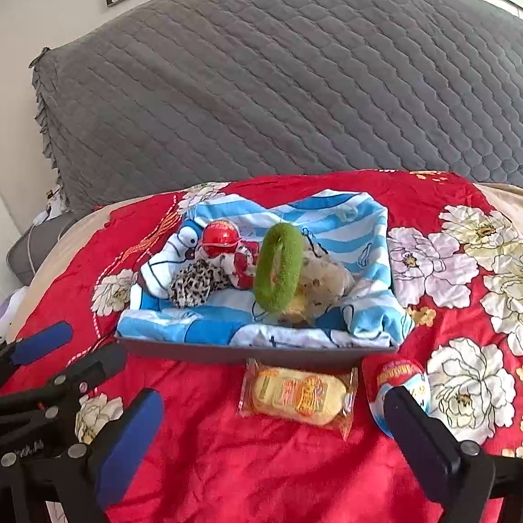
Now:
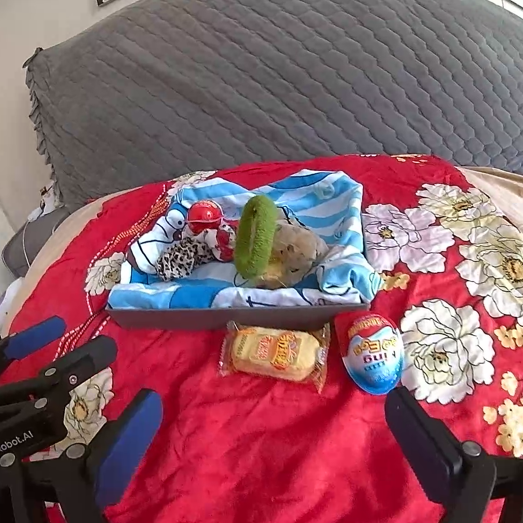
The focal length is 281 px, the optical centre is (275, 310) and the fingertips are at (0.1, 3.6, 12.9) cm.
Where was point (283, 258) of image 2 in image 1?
[307, 291]
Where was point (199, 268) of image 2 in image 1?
[214, 294]
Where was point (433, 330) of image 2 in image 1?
[458, 371]
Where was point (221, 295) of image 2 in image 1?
[241, 332]
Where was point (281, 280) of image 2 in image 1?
[304, 314]
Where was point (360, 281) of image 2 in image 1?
[391, 325]
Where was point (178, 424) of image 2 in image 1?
[196, 468]
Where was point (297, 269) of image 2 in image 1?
[321, 303]
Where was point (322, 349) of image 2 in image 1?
[349, 395]
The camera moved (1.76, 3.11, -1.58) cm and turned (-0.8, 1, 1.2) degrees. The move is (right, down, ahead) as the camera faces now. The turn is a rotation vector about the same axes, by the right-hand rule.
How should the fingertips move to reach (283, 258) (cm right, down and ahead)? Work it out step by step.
Match in image 1: (307, 291)
Lens distortion: small
Without the rotation = (307, 291) rotated by (0.8, -1, -1.2) degrees = (302, 286)
Disparity in y = 286 - 258 = 28 px
Pixels from centre = 286 - 310 = -24 px
Depth = (focal length · move down - pixels from centre · move ahead) / disparity = (281 · 3.11 - (-24) · (-1.58)) / 28 = (873.91 - 37.92) / 28 = 835.99 / 28 = 29.9 cm
Right of the camera = (x - centre x) · depth / focal length = (283 - 275) · 29.9 / 281 = 0.9 cm
Down from the camera = (y - centre y) · depth / focal length = (258 - 310) · 29.9 / 281 = -5.5 cm
Offset = (right, down, depth) - fingertips = (0.9, -5.5, 29.9) - (0.1, 3.6, 12.9) = (0.8, -9.1, 17.0) cm
Would the fingertips close on that exact spot? no
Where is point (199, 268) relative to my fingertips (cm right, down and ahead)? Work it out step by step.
Match in image 1: (214, 294)
Lens distortion: too large to triangulate
Depth ≈ 33.9 cm
Right of the camera ≈ -9.6 cm
Down from the camera ≈ -5.2 cm
Offset = (right, down, depth) - fingertips = (-9.6, -5.2, 33.9) - (0.1, 3.6, 12.9) = (-9.7, -8.8, 21.0) cm
Would the fingertips close on that exact spot? no
